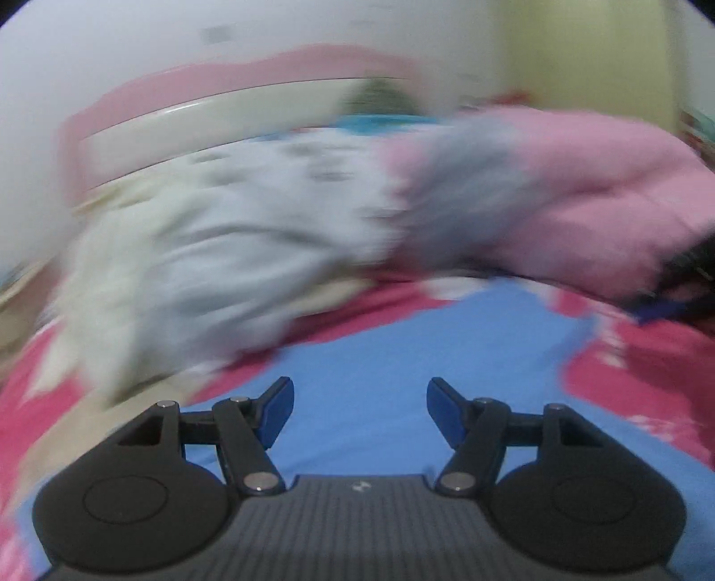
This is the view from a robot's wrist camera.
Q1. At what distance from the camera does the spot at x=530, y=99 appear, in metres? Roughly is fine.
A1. 1.52 metres

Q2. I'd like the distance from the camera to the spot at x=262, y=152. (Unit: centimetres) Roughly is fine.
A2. 40 centimetres

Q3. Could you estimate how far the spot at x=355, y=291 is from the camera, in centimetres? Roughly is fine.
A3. 41 centimetres

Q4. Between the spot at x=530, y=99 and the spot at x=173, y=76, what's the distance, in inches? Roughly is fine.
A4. 73 inches

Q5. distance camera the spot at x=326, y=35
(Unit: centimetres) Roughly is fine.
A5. 102 centimetres

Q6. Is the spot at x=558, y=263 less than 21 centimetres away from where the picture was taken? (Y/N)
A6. N

